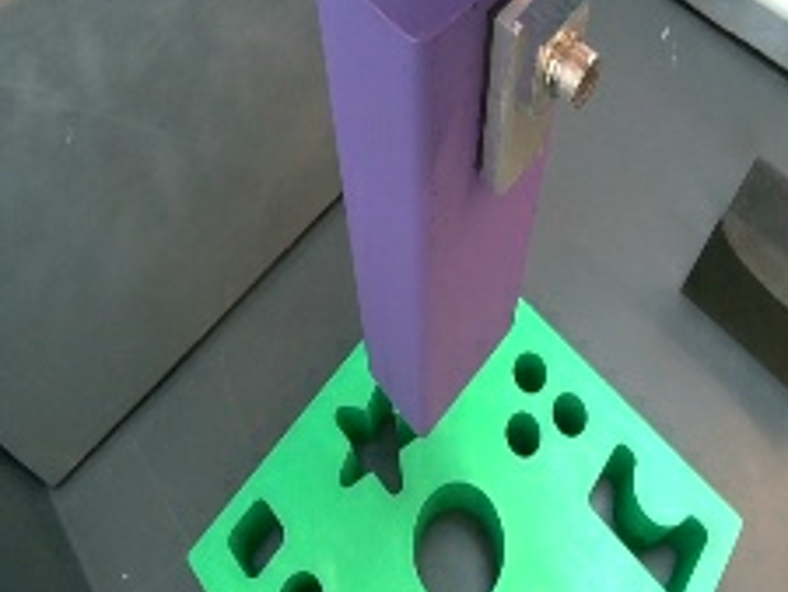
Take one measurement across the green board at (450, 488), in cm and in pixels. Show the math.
Real size ≈ 28.0 cm
Edges: (243, 488), (712, 488)
Size in pixels = 712 - 243 = 469 px
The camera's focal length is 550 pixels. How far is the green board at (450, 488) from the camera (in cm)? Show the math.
Depth = focal length · real size / size in pixels = 550 · 28.0 / 469 = 32.8 cm
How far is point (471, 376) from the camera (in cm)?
25.0
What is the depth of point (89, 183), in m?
0.330
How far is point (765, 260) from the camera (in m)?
0.440
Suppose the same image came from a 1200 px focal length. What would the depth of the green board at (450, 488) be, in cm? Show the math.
Depth = focal length · real size / size in pixels = 1200 · 28.0 / 469 = 71.6 cm
